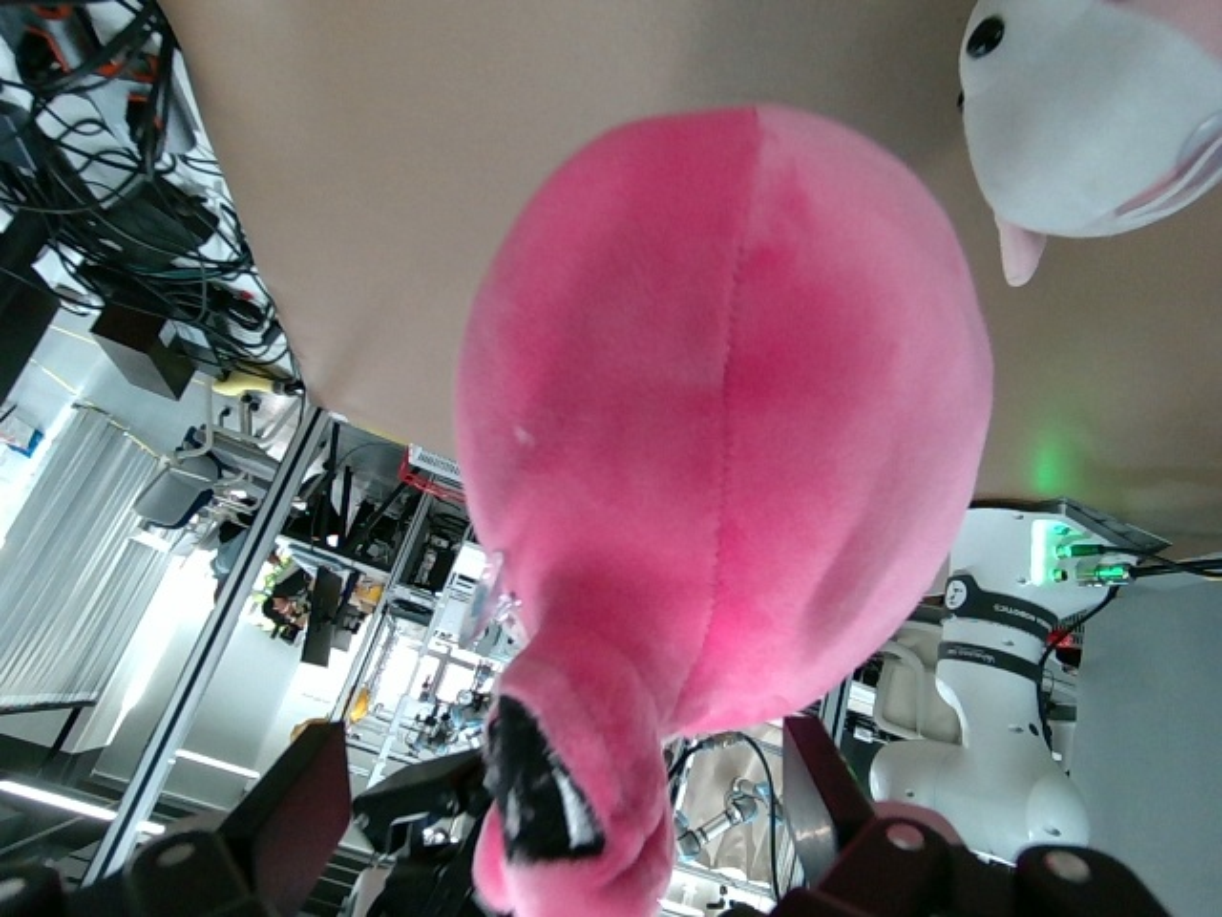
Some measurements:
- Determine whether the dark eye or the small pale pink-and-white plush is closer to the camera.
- The dark eye
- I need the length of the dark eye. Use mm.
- 46 mm
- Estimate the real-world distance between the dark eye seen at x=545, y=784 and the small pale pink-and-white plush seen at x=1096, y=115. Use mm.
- 291 mm
